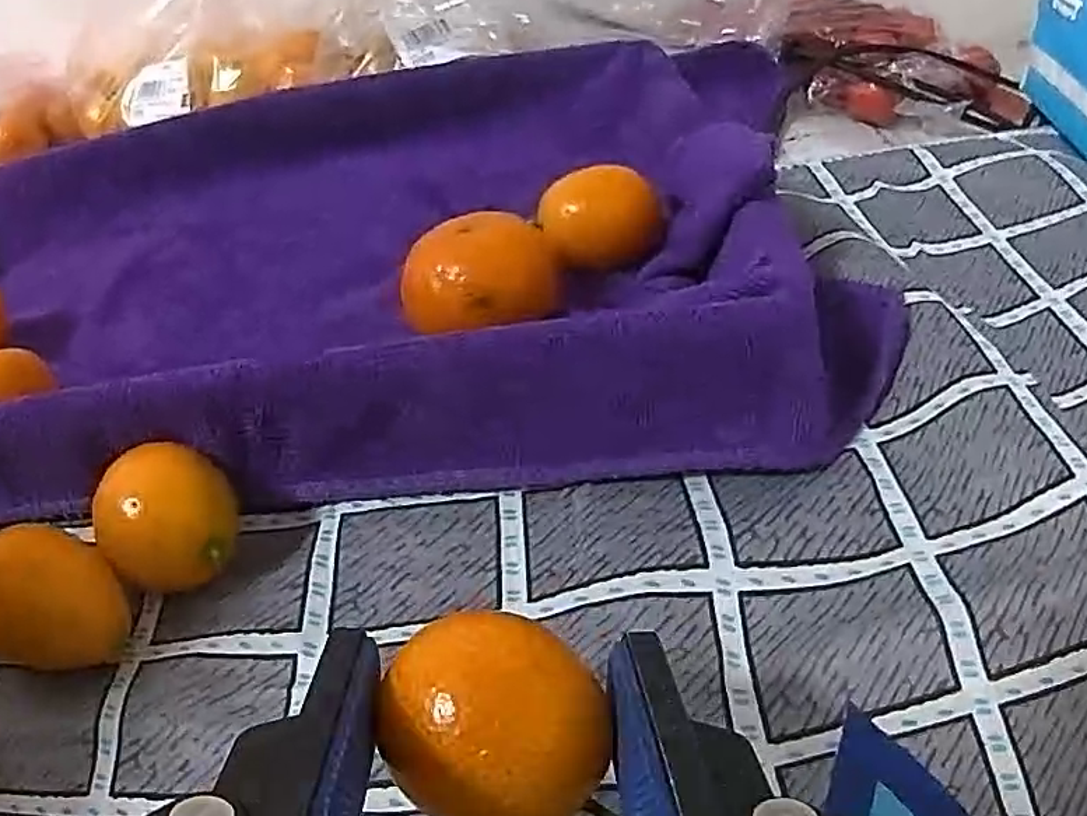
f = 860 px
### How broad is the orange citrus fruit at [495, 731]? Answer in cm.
Around 3.1 cm, I'd say.

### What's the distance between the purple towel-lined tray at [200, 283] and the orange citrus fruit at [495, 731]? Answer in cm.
Around 23.4 cm.

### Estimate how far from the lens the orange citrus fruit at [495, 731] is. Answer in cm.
Depth: 9.8 cm.

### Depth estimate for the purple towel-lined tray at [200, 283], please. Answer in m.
Around 0.288 m.

